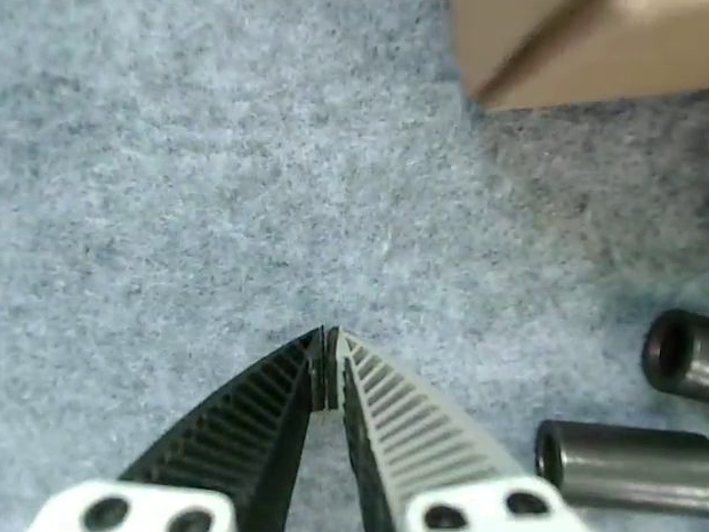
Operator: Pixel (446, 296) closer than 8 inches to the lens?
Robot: Yes.
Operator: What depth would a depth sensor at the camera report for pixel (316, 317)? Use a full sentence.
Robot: As far as I can tell, pixel (316, 317) is 4.8 inches from the camera.
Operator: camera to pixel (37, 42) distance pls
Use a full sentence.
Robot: In camera coordinates, pixel (37, 42) has a depth of 4.6 inches.
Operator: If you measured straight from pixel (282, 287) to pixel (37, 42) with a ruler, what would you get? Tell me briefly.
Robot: Straight-line distance, pixel (282, 287) to pixel (37, 42): 3.1 inches.
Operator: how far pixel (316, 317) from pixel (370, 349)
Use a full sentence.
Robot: The vector from pixel (316, 317) to pixel (370, 349) has a length of 0.7 inches.
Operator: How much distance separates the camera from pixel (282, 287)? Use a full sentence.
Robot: In camera coordinates, pixel (282, 287) has a depth of 4.8 inches.
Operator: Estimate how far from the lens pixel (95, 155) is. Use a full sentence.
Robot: From the viewpoint of this photo, pixel (95, 155) is 4.7 inches away.
